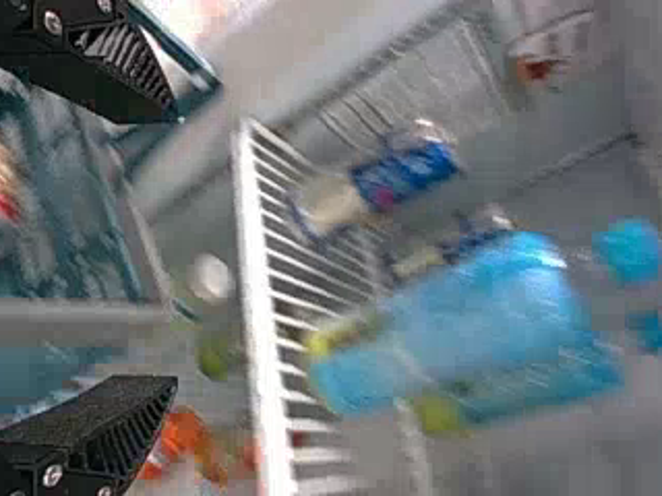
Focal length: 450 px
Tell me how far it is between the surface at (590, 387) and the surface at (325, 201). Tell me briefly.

They're about 236 mm apart.

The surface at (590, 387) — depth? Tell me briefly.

Somewhere near 320 mm.

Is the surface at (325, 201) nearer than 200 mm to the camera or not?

No.

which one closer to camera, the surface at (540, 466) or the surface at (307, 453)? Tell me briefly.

Pretty sure it's the surface at (307, 453).

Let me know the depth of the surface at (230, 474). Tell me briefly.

Its depth is about 490 mm.

